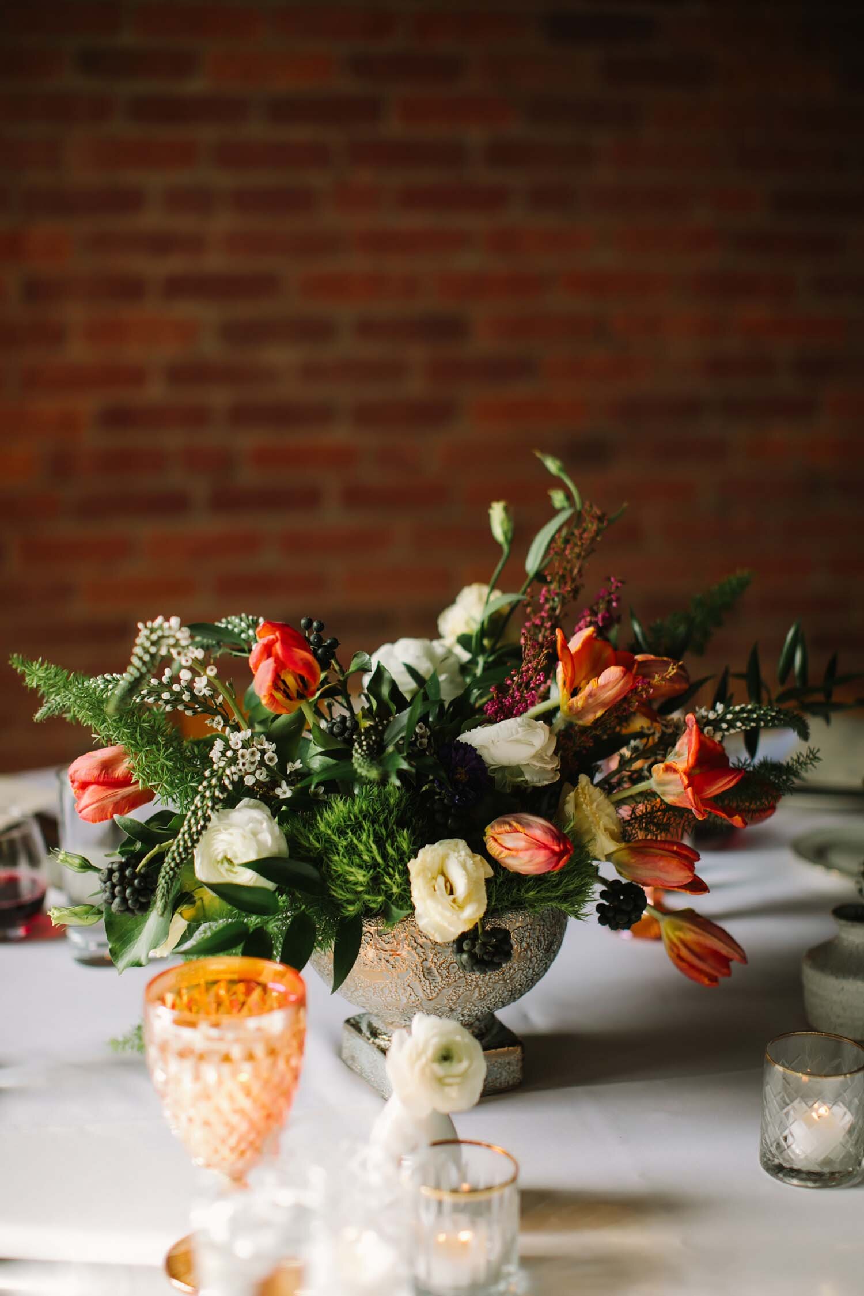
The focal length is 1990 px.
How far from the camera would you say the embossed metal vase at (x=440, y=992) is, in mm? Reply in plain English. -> The z-distance from the camera to the embossed metal vase at (x=440, y=992) is 1387 mm.
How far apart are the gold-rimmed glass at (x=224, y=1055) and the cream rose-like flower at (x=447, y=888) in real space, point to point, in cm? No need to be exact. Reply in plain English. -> The distance from the gold-rimmed glass at (x=224, y=1055) to the cream rose-like flower at (x=447, y=888) is 20 cm.
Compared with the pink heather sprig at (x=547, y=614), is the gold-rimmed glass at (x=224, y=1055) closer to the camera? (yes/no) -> yes
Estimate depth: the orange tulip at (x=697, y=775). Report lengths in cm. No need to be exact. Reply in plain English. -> In camera coordinates, the orange tulip at (x=697, y=775) has a depth of 133 cm.
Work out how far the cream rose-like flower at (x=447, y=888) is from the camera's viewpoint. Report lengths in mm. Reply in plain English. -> From where the picture was taken, the cream rose-like flower at (x=447, y=888) is about 1293 mm away.
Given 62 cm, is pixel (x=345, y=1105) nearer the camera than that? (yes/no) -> no
